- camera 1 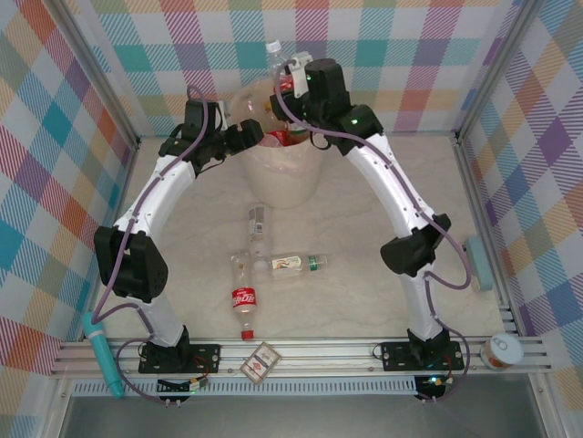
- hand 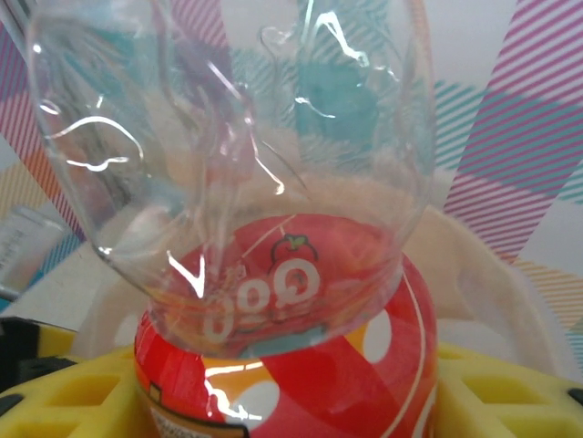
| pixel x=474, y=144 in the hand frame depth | 13.0 inches |
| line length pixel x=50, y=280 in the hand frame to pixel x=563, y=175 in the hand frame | 28.4 inches |
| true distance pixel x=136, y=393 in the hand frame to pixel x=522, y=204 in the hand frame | 15.0 inches |
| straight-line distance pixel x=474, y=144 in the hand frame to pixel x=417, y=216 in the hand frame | 4.6 inches |
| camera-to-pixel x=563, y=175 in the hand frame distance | 12.1 inches |
